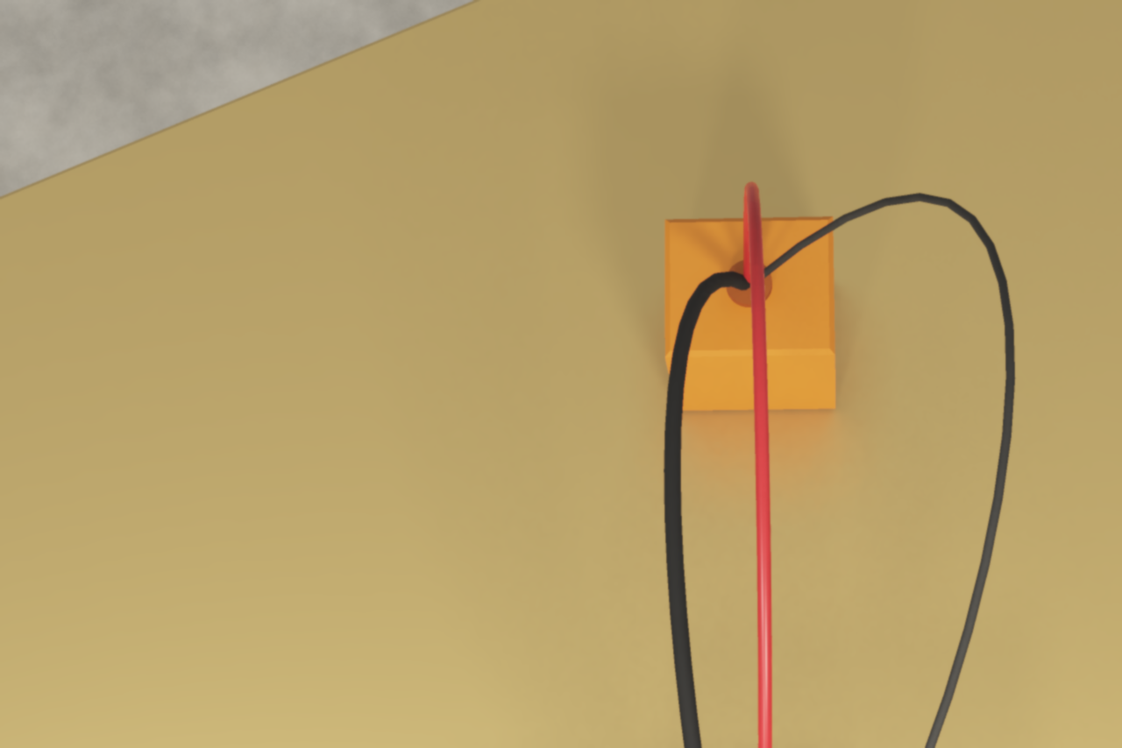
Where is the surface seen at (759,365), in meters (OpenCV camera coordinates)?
(0.064, -0.003, 1.013)

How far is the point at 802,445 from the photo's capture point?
1299mm

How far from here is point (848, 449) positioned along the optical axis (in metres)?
1.296

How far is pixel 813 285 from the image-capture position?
3.991 ft

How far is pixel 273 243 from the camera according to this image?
4.393ft

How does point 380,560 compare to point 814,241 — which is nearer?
point 814,241

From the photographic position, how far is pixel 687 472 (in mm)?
1300

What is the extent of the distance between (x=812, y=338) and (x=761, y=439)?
0.210 metres

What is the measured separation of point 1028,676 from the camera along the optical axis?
4.160 ft

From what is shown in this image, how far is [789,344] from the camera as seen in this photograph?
3.975 feet

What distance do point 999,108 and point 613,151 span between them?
0.537 ft

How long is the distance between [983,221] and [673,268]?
163mm

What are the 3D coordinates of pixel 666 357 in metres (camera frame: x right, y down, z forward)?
(0.041, -0.006, 1.218)

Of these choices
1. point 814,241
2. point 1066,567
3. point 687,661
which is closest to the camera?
point 687,661

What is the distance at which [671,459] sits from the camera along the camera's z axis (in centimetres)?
110.4

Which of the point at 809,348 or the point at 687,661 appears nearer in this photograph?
the point at 687,661

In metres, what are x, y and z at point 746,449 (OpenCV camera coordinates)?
(0.076, 0.031, 1.300)

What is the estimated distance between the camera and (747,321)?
1.215 m

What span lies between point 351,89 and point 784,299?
0.793ft

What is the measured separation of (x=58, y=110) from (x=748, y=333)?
118.7cm

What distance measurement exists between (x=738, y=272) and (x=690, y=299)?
0.191ft

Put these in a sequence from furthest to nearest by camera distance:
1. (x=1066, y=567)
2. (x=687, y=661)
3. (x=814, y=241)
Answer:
1. (x=1066, y=567)
2. (x=814, y=241)
3. (x=687, y=661)
